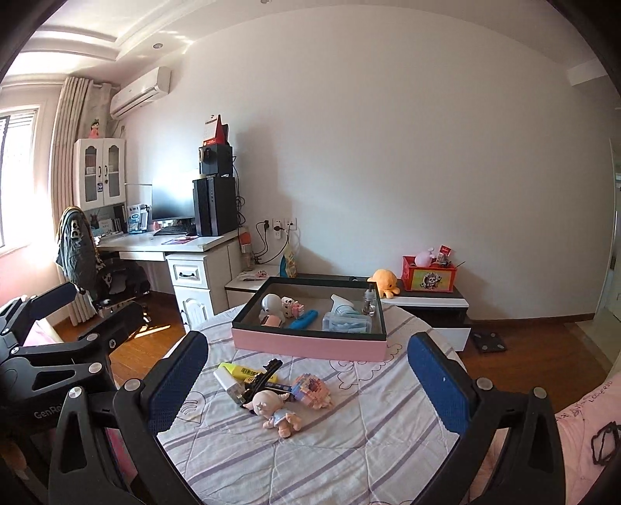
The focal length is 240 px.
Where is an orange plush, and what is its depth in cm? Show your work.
Position in the image: (382, 277)
Opposite edges: (376, 270), (394, 294)
Size in pixels = √((394 - 376)² + (294 - 270)²) = 30 px
Real size ≈ 17.5 cm
Distance from the camera = focal length · real size / size in pixels = 240 · 17.5 / 30 = 140.0 cm
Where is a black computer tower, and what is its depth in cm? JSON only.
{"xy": [214, 193], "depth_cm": 132.6}
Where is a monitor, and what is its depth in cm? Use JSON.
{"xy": [173, 197], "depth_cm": 159.4}
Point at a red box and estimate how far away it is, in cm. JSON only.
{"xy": [436, 279], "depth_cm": 131.5}
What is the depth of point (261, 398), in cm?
27.9
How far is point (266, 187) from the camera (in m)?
1.590
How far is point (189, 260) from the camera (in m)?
1.240
